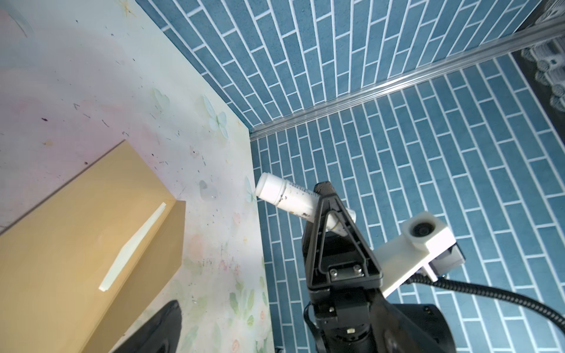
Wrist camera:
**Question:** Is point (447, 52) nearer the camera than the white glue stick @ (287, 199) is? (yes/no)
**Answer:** No

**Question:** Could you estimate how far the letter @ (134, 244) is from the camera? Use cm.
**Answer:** Approximately 26.0 centimeters

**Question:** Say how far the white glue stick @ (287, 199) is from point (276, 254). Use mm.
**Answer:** Approximately 564 millimeters

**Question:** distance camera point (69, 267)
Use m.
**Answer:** Approximately 0.193 meters

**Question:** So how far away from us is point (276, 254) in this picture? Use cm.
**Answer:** Approximately 70.1 centimeters

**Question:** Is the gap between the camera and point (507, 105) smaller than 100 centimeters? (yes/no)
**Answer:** Yes

